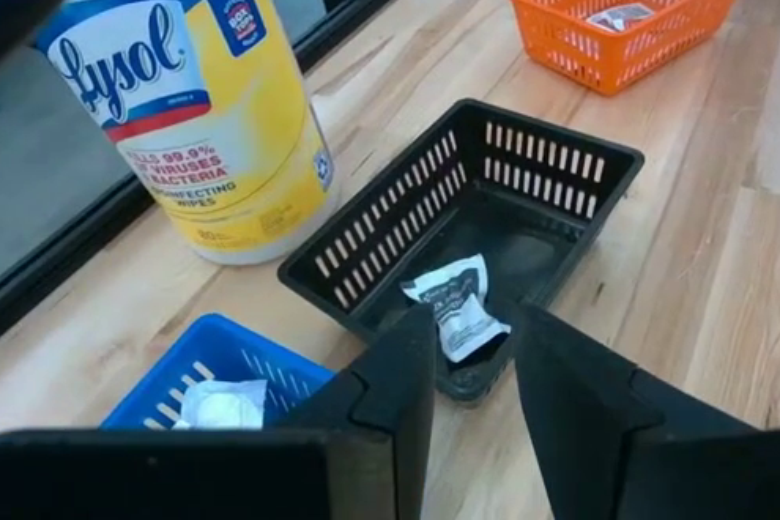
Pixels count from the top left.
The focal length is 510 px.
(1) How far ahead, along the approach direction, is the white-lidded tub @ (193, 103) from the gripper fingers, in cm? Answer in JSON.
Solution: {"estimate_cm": 14.6}
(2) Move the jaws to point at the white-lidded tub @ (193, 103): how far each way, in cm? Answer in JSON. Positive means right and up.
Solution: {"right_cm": -12.1, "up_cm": 3.5}
